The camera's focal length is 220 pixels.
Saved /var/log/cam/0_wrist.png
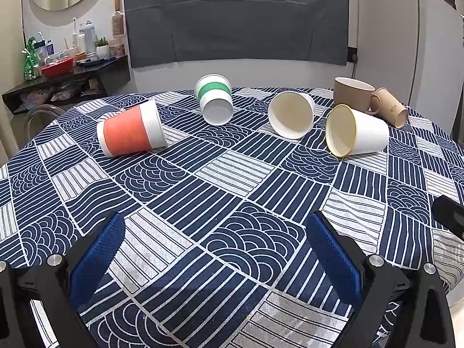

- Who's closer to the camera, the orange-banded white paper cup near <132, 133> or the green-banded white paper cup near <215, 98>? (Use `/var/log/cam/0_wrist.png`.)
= orange-banded white paper cup
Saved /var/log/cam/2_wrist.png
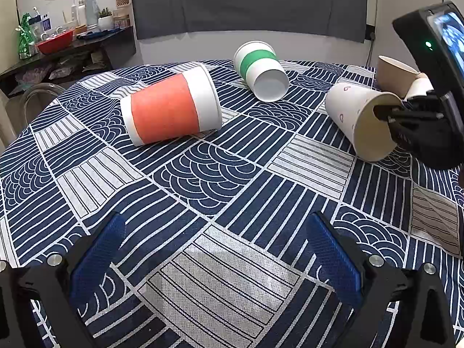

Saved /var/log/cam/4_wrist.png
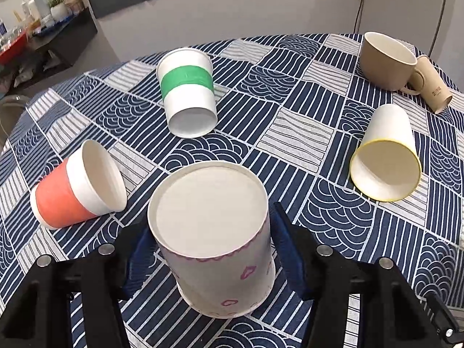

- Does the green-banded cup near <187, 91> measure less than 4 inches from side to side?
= Yes
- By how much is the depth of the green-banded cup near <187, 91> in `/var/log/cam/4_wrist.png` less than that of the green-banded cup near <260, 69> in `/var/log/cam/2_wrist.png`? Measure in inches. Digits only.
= 2.3
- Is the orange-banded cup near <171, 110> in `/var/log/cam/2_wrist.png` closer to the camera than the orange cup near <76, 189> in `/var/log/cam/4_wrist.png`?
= No
